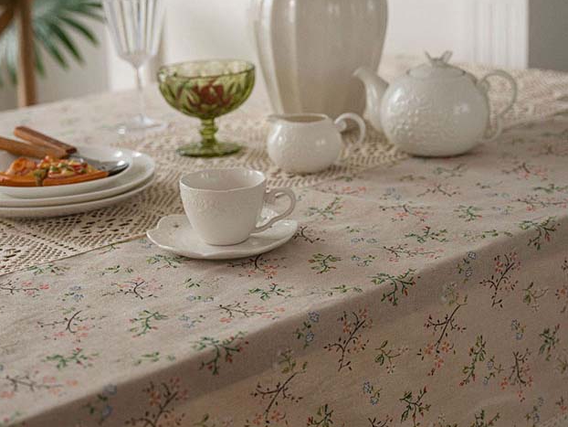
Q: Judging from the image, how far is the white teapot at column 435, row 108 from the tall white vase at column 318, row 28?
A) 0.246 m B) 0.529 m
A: A
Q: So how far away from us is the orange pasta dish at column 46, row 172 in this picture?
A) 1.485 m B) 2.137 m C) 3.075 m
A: B
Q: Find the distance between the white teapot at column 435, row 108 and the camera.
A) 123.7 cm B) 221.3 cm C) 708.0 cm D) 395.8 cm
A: B
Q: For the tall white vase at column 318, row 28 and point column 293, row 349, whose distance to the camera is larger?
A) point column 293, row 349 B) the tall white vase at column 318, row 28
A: B
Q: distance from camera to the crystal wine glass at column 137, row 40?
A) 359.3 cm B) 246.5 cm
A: B
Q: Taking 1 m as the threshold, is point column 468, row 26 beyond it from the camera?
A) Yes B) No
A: A
